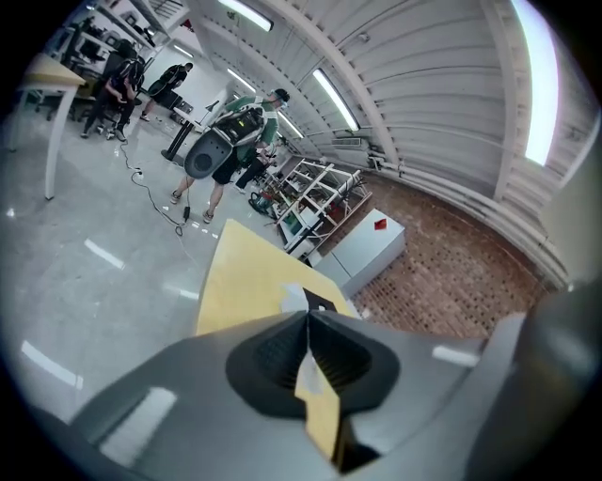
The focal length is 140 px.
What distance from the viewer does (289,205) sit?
11.410 feet

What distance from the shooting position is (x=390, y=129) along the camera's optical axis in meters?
1.87

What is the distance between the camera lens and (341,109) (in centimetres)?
182.2

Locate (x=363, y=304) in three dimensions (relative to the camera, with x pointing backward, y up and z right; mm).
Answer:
(-1889, -963, 868)

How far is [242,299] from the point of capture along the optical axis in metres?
0.24

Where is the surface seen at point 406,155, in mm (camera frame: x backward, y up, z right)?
(-2098, 1589, 1928)

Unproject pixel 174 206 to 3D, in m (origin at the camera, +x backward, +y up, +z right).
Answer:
(-1.213, 0.366, -1.422)

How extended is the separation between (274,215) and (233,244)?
3.48 meters

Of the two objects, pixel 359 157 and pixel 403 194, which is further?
pixel 359 157

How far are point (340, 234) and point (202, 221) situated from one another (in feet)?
7.77

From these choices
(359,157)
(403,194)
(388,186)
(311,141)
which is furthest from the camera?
(311,141)

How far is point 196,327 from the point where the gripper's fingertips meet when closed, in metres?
0.17

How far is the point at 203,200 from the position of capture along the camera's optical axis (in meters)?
1.75

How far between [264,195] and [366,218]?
2.38m

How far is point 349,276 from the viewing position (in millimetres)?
1633

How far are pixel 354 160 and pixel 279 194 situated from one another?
2441 mm

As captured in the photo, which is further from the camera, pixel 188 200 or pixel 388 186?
pixel 388 186

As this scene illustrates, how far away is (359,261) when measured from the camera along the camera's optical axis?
163.0cm

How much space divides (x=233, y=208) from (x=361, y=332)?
105.99 inches

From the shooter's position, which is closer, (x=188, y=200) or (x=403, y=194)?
(x=188, y=200)

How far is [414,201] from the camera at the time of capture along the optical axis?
203.6cm

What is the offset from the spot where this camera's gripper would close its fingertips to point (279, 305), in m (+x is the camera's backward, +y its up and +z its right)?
(-0.189, -0.096, -0.063)

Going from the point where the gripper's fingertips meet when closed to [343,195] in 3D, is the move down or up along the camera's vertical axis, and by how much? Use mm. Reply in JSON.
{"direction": "up", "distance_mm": 678}

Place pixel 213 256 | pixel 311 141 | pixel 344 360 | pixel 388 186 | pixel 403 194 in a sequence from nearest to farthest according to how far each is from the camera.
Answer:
pixel 344 360, pixel 213 256, pixel 403 194, pixel 388 186, pixel 311 141

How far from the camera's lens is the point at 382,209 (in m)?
2.43

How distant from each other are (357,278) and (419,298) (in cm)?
87.1

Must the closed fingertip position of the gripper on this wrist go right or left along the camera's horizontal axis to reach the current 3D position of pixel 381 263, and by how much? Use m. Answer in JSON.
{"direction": "right", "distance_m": 1.000}
